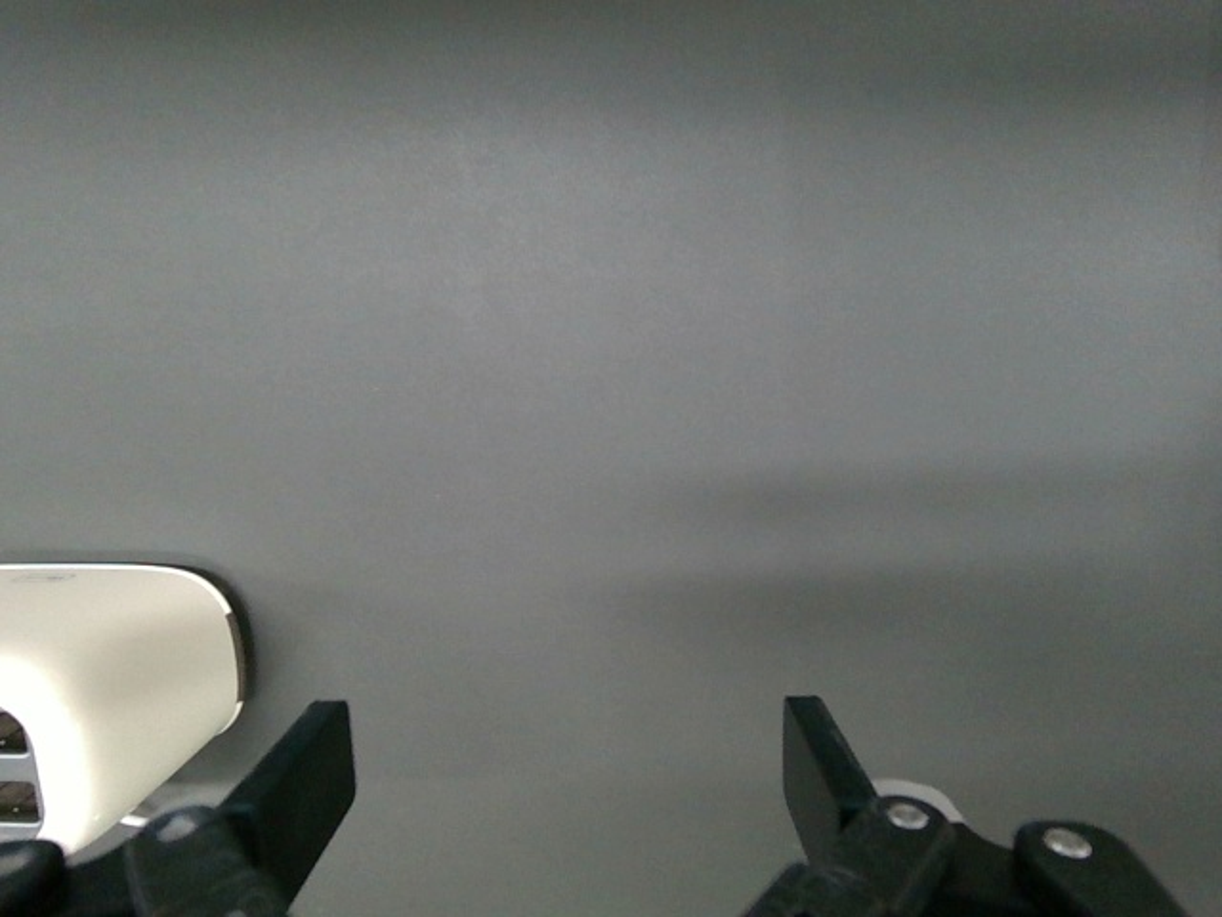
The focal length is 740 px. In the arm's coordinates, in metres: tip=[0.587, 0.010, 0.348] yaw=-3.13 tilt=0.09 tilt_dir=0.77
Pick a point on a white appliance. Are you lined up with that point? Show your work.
White appliance: at (96, 709)
Spot straight below the gripper: (636, 482)
Gap right in the picture ≈ -0.288 m
Gap up in the picture ≈ -0.101 m
Picture right, in the arm's axes = (cos(yaw), sin(yaw)) = (cos(-3.13), sin(-3.13)) = (-1.000, -0.012)
Picture up, in the arm's axes = (-sin(yaw), cos(yaw)) = (0.012, -1.000)
Move = gap right * picture right + gap up * picture up = -0.288 * (-1.000, -0.012) + (-0.101) * (0.012, -1.000) = (0.287, 0.104) m
Goal = tip + move = (0.587, 0.010) + (0.287, 0.104) = (0.874, 0.114) m
Distance to move = sqrt(0.287^2 + 0.104^2) = 0.305 m
Lined up (within 0.02 m)? 0.305 >= 0.02, so no
